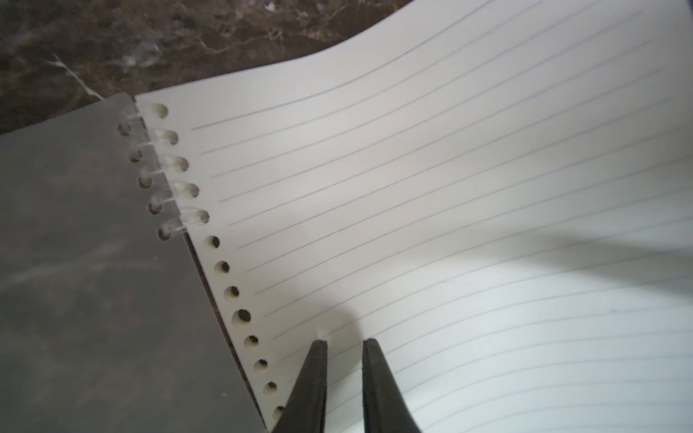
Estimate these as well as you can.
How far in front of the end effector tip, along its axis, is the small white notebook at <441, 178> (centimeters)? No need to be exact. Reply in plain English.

The forward offset of the small white notebook at <441, 178> from the gripper's fingertips along the tool axis is 3 cm.

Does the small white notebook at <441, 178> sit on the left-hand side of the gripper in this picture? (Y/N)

N

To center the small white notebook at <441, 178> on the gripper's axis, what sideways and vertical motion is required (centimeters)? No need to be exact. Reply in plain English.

In the tool frame, pointing the fingers straight at the small white notebook at <441, 178> calls for a shift of 4 cm right and 6 cm up.

